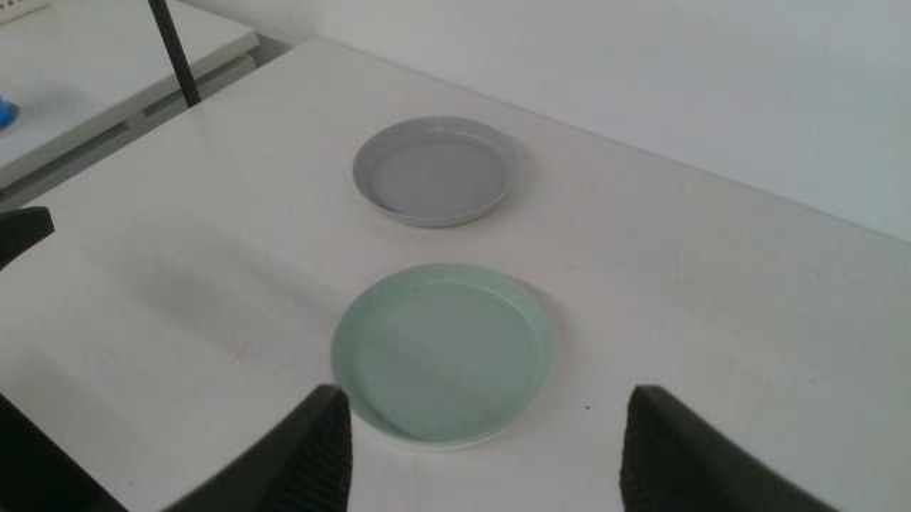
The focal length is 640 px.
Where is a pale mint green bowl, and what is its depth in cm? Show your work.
Position in the image: (443, 353)
Endpoints: (330, 354), (553, 354)
Size in the image = 553 - 330 = 223 px
Physical size: about 18.3 cm
Distance from the camera = focal length * physical size / size in the image = 640 * 18.3 / 223 = 52.5 cm
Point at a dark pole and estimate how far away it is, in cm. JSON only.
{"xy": [175, 51], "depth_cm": 83.7}
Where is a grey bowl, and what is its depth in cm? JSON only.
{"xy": [433, 169], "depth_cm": 72.2}
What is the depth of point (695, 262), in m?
0.60
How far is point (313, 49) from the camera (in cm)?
93.9
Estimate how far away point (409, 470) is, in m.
0.48
